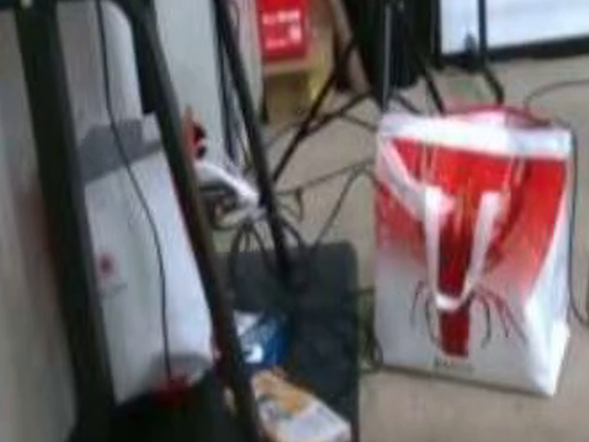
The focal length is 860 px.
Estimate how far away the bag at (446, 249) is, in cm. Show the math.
Actual size ~ 27.2 cm
Edge pixels: (377, 248), (568, 252)
Size in pixels = sqrt((568 - 377)**2 + (252 - 248)**2) = 191 px
Distance from the camera = focal length * actual size / size in pixels = 860 * 27.2 / 191 = 122.5 cm
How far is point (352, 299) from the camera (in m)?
1.403
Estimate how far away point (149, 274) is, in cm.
113.0
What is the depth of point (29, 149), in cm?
109.7
